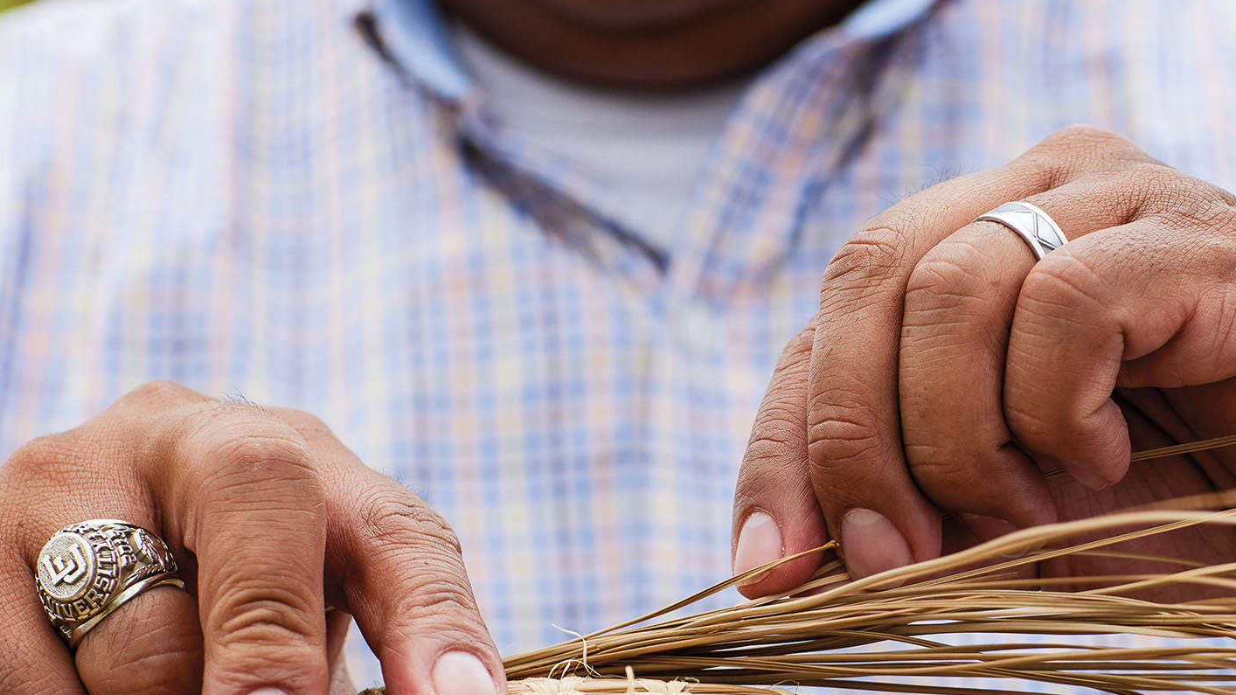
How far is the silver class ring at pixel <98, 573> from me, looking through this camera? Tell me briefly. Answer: Measured from the camera, the silver class ring at pixel <98, 573> is 50.1 centimeters away.
